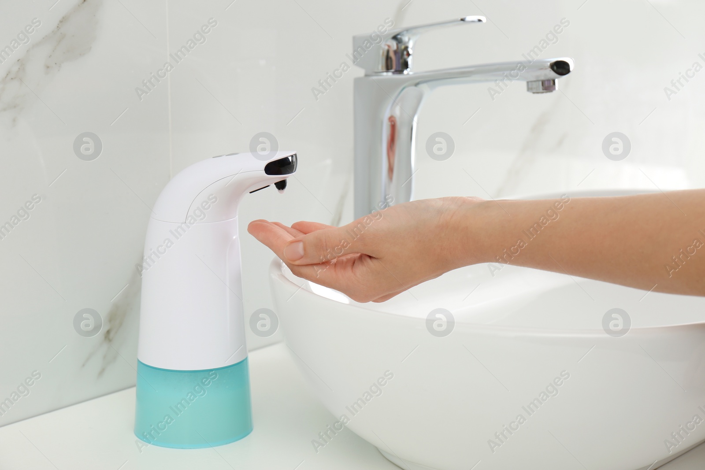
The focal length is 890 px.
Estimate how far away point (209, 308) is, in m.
0.543
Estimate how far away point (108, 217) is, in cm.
61.1
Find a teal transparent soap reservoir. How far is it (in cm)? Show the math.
Position in the image: (192, 406)
Opposite edges: (136, 410), (249, 403)
Size in the image = sqrt((249 - 136)^2 + (410 - 403)^2) = 113 px
True size: about 7.1 cm
Distance from the camera = focal length * true size / size in the image = 890 * 7.1 / 113 = 55.9 cm
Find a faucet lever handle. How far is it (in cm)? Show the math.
Position in the image: (396, 46)
Opposite edges: (354, 63), (484, 16)
Size in the image = sqrt((484 - 354)^2 + (63 - 16)^2) = 138 px
True size: about 10.3 cm
Distance from the camera = focal length * true size / size in the image = 890 * 10.3 / 138 = 66.4 cm
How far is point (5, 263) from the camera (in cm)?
56.9
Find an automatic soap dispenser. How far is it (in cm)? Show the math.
Position in the image: (198, 304)
Opposite edges: (179, 447), (221, 156)
Size in the image = sqrt((221 - 179)^2 + (447 - 156)^2) = 294 px
True size: about 18.1 cm
Distance from the camera = focal length * true size / size in the image = 890 * 18.1 / 294 = 54.8 cm
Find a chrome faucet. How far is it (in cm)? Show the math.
Position in the image: (403, 105)
Opposite edges: (354, 151), (570, 58)
Size in the image = sqrt((570 - 354)^2 + (151 - 58)^2) = 235 px
True size: about 17.7 cm
Distance from the camera = focal length * true size / size in the image = 890 * 17.7 / 235 = 67.0 cm
